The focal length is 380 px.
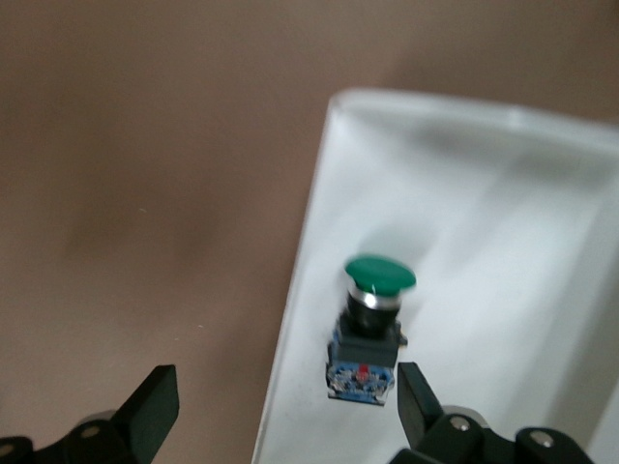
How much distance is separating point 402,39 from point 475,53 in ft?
0.175

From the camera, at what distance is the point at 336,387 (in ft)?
0.888

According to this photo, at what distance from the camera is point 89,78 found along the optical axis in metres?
0.277

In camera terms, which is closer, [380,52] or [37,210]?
[380,52]

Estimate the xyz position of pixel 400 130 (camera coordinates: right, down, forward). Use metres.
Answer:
(0.064, -0.074, 0.268)

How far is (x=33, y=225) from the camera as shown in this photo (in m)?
0.305

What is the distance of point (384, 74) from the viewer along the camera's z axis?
0.272 meters

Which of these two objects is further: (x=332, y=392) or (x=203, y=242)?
(x=203, y=242)

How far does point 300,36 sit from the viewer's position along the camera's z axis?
268mm

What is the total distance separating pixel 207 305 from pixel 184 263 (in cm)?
4.1

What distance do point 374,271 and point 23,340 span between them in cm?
31.7

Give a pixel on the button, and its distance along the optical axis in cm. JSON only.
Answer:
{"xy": [371, 323], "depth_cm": 25.5}

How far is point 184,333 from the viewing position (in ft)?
1.056

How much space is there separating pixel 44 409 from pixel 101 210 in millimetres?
206

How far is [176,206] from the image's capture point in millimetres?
297

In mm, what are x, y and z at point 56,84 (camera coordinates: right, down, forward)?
(-192, -112, 278)

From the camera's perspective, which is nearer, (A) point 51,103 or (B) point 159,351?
(A) point 51,103

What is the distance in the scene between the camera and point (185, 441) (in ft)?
1.145
